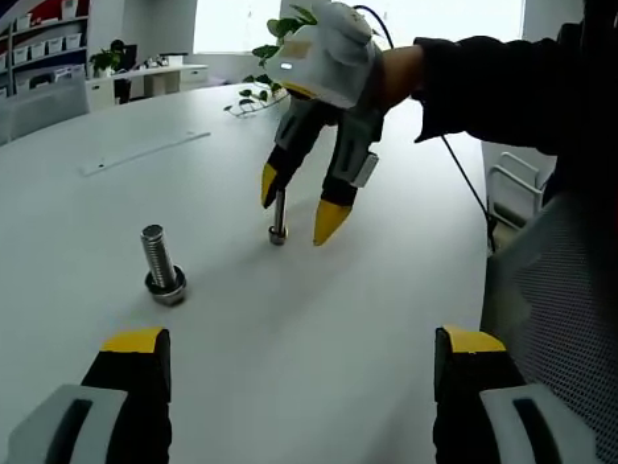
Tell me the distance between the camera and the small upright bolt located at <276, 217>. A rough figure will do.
Close to 28cm.
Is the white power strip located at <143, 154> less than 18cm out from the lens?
No
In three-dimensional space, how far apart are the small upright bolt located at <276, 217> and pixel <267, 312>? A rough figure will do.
roughly 10cm
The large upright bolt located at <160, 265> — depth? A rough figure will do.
19cm from the camera.
